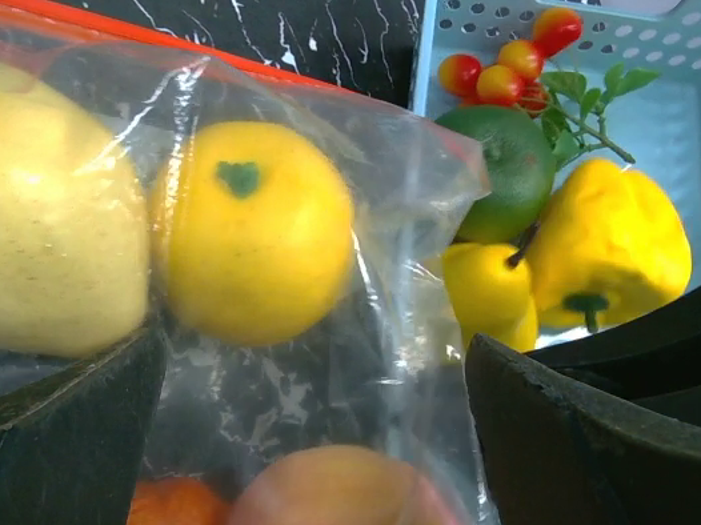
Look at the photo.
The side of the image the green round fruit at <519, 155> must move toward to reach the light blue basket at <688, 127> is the right.
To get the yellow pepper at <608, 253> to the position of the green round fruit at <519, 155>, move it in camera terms 0.039 meters left, 0.050 meters up and 0.012 meters forward.
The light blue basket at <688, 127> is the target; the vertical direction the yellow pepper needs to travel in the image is up.
